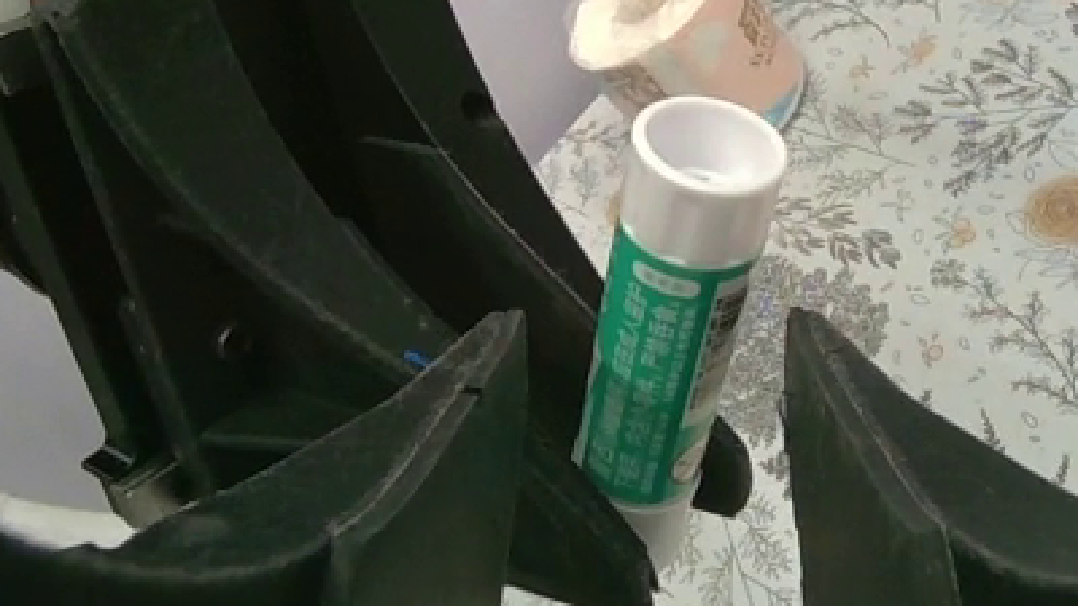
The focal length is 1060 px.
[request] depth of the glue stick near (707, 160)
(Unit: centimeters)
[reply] 12.8 cm.
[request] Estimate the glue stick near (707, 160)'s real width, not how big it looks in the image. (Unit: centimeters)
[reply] 1.8 cm.
